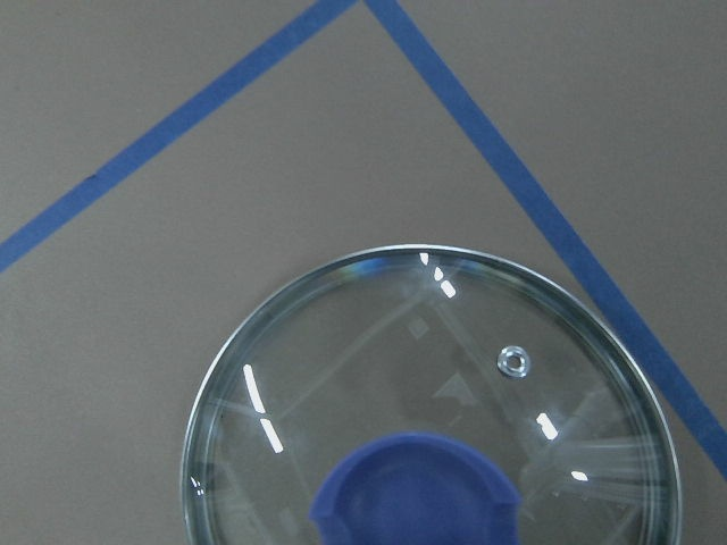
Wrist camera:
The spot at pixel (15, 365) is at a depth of 21.3 centimeters.
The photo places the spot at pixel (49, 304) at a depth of 21.3 centimeters.
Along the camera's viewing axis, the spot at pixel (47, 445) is 21.0 centimeters out.
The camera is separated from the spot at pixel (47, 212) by 21.5 centimeters.
